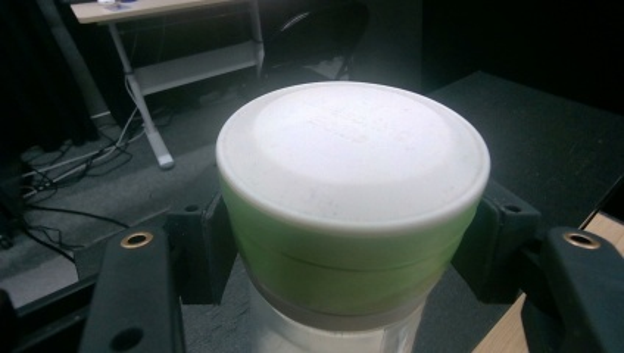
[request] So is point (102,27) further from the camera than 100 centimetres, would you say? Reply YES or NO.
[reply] YES
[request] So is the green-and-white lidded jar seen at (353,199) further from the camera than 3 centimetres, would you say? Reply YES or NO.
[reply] YES
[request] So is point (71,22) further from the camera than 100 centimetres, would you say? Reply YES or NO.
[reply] YES
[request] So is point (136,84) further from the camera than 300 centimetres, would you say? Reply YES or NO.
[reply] NO
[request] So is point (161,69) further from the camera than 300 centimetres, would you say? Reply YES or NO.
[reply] NO
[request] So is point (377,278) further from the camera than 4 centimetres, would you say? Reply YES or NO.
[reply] YES
